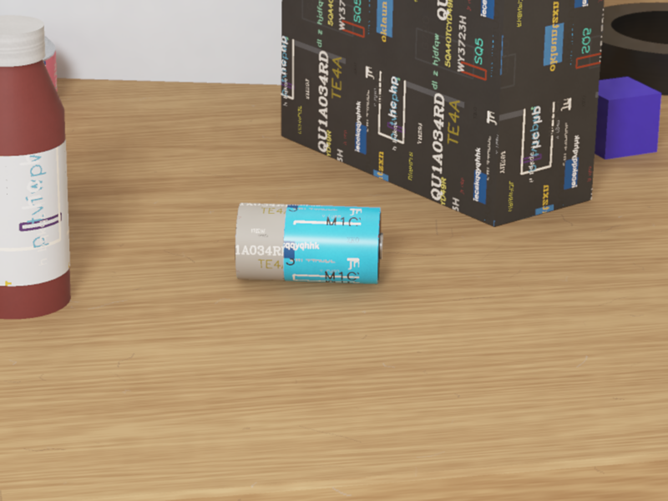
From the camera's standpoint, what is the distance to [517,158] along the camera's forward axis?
3.181 ft

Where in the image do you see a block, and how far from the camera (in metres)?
[626,118], 1.066 metres

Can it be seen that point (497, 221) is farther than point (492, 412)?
Yes

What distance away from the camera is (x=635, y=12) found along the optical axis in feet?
4.10

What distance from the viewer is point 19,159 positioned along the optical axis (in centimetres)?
84.2

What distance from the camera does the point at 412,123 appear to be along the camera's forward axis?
1.00 metres

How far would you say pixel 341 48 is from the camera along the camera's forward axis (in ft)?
3.40

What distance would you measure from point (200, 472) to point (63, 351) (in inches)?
4.71

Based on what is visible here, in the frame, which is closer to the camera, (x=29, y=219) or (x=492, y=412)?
(x=492, y=412)

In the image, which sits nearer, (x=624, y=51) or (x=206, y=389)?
(x=206, y=389)

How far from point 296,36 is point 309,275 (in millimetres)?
206

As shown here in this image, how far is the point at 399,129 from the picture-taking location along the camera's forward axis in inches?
39.93

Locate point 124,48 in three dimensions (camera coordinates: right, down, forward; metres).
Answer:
(-0.118, -0.114, 1.180)

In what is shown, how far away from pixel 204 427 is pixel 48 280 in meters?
0.13

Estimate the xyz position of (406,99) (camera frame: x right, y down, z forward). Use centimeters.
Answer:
(3.5, -7.2, 100.5)

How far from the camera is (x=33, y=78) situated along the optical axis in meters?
0.84

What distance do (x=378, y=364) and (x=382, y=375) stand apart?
0.034ft

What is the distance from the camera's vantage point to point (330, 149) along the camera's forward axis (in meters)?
1.06
